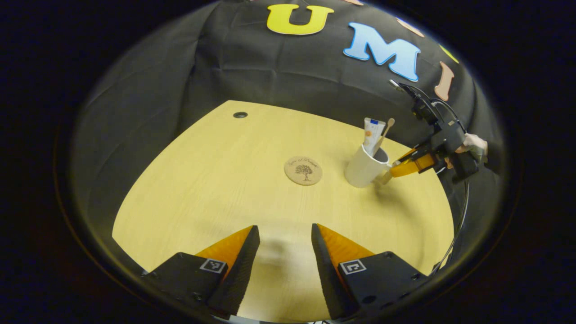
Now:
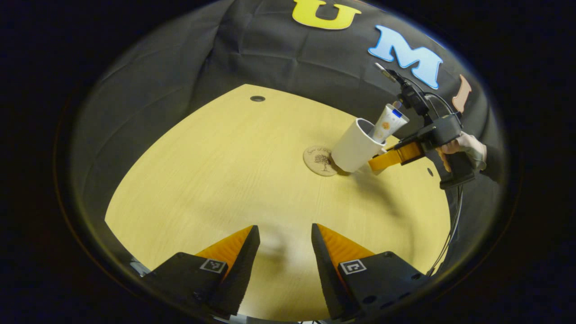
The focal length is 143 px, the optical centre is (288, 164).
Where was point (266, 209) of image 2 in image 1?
[252, 220]
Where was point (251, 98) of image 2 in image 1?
[234, 115]
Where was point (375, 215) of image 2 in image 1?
[362, 217]
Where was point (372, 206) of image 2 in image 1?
[358, 209]
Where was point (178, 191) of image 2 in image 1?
[173, 209]
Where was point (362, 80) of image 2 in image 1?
[339, 84]
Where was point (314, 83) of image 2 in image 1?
[293, 93]
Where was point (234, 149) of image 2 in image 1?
[220, 167]
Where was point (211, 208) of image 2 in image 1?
[203, 222]
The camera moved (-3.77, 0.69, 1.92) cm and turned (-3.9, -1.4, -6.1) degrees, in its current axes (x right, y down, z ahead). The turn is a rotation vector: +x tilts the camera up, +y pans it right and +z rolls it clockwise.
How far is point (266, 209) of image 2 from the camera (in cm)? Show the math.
In image 1: (252, 220)
Lens distortion: too large to triangulate
Depth by eye ≈ 25.8 cm
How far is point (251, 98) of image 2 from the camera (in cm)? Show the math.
In image 1: (234, 115)
Lens distortion: too large to triangulate
Depth by eye ≈ 52.2 cm
